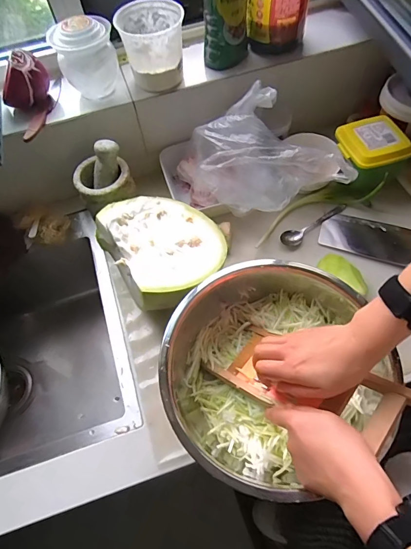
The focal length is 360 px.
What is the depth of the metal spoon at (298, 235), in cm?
70.1
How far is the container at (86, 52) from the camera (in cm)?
63.6
